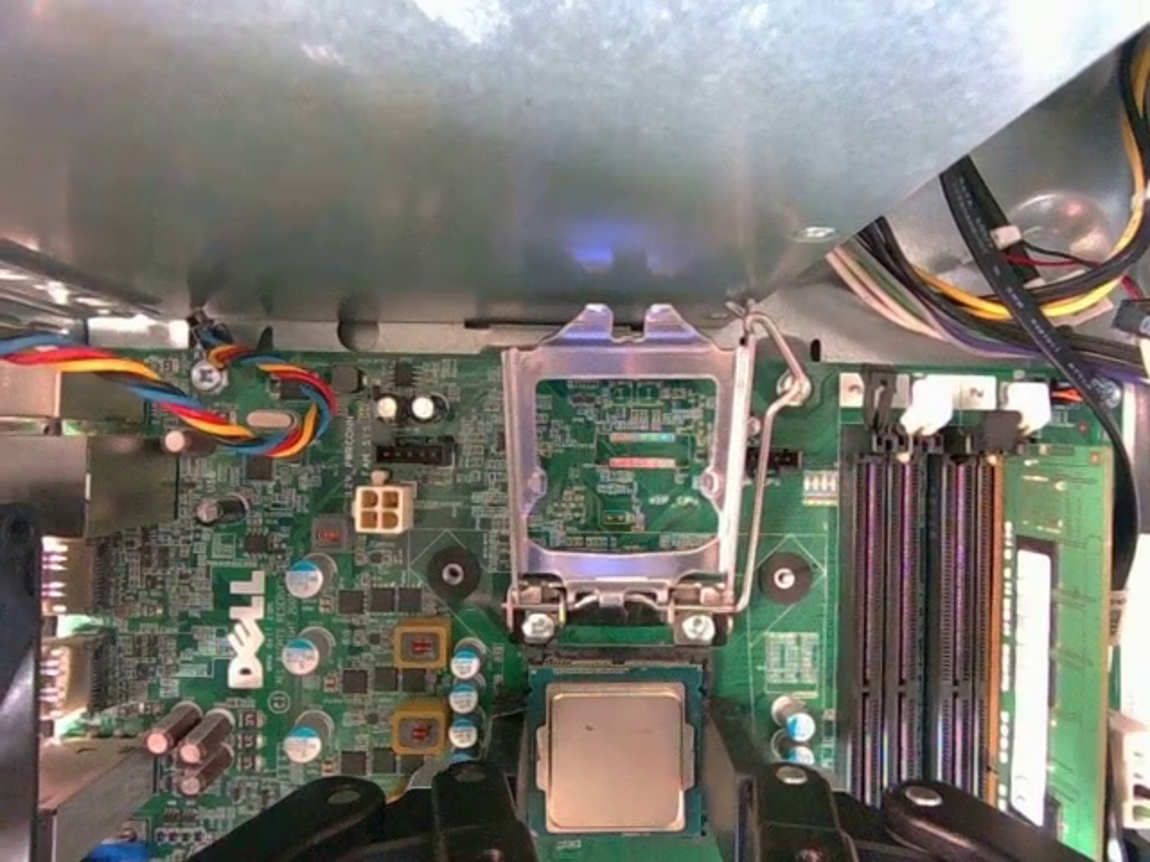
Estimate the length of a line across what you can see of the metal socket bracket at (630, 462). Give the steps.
Real size ≈ 4.7 cm
Edges: (508, 465), (744, 461)
Size in pixels = √((744 - 508)² + (465 - 461)²) = 236 px
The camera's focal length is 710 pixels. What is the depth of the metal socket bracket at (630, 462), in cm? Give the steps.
Depth = focal length · real size / size in pixels = 710 · 4.7 / 236 = 14.1 cm
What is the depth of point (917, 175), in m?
0.074
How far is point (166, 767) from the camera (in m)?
0.158
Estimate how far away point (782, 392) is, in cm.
16.2
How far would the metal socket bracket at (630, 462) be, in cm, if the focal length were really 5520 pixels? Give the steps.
Depth = focal length · real size / size in pixels = 5520 · 4.7 / 236 = 109.9 cm
